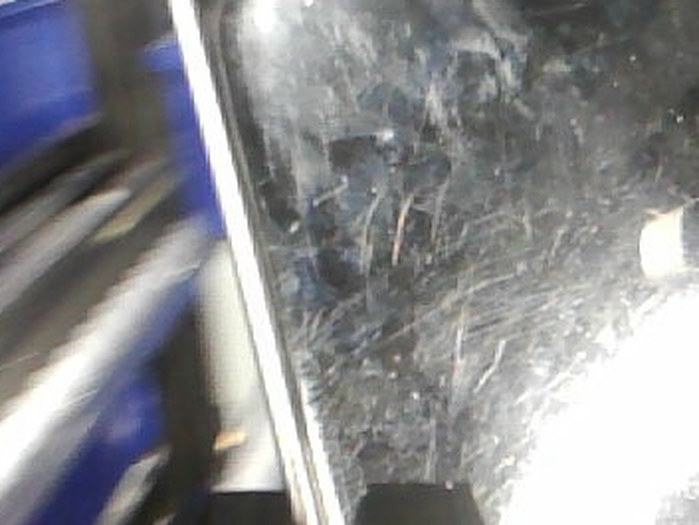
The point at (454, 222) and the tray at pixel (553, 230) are 0.7 inches apart.
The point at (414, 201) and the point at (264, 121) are 1.2 inches apart.
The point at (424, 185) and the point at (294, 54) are 1.3 inches apart.
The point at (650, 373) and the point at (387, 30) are 3.0 inches apart.
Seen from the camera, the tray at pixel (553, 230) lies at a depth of 6.7 inches.
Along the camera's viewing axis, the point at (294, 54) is 6.9 inches out.
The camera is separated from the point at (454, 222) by 6.7 inches.
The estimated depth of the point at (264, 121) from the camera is 6.7 inches.
